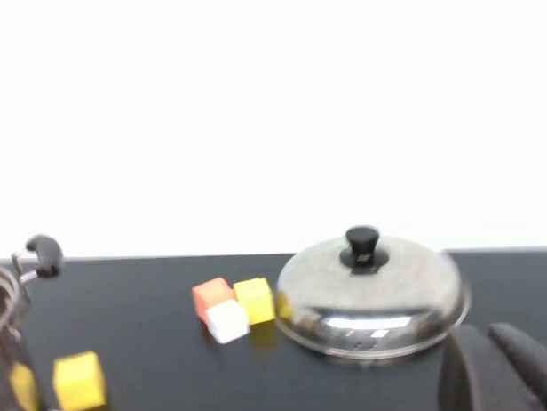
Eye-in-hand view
Query: Tell me the distance from the camera to the surface at (430, 83). Roughly is fine.
Result: 61 centimeters
Query: Along the viewing direction, how far away is the surface at (188, 283)? Roughly is fine.
Result: 65 centimeters
Query: how about the surface at (328, 218), is it farther than 100 centimeters from the camera
Yes or no?
Result: No
Query: From this vantage point, how far off is the surface at (467, 317)? Roughly is fine.
Result: 54 centimeters
Query: So how far away from us is the surface at (196, 257) in this picture? Roughly is fine.
Result: 70 centimeters
